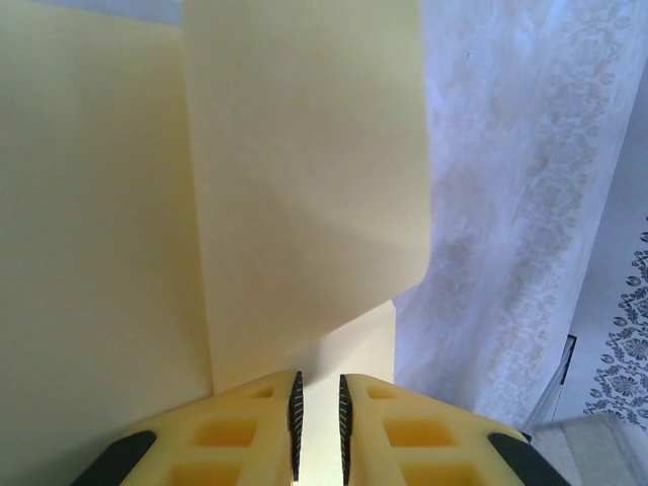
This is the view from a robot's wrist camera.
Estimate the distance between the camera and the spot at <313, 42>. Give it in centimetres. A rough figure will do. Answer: Roughly 7 cm.
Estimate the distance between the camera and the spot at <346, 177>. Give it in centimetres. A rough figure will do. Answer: Roughly 9 cm.
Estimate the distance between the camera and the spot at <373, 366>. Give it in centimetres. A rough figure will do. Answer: Roughly 12 cm.
